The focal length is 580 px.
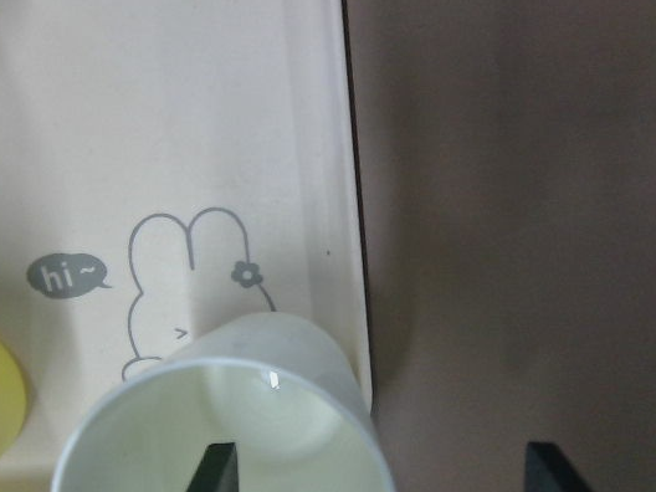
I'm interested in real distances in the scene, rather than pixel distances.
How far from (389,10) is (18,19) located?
122 mm

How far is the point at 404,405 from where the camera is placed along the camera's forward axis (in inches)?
8.26

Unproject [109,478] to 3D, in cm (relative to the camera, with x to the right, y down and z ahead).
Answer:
(-5.4, 5.8, 14.4)

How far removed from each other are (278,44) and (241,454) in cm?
14.6

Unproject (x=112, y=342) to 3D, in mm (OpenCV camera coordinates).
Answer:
(-77, 35, 208)

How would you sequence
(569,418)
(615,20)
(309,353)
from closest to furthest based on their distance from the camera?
1. (309,353)
2. (615,20)
3. (569,418)

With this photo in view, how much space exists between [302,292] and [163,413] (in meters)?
0.060

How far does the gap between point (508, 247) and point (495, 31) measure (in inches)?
2.85

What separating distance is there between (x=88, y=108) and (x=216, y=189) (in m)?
0.050

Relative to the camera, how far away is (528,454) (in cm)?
14.4

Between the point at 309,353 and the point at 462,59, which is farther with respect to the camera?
the point at 462,59

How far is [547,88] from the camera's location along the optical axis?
192mm

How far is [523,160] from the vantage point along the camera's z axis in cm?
19.5

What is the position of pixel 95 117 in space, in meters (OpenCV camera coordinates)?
(-0.078, -0.043, 0.197)

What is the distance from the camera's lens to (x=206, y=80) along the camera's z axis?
194mm

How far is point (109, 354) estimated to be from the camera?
0.209 m

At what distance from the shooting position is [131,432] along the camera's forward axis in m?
0.154

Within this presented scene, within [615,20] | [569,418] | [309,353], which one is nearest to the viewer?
[309,353]

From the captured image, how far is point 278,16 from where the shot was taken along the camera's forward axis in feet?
0.622

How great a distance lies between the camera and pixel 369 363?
200mm

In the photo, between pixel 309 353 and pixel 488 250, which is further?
pixel 488 250

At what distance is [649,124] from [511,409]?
4.33 inches

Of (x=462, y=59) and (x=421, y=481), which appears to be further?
(x=421, y=481)
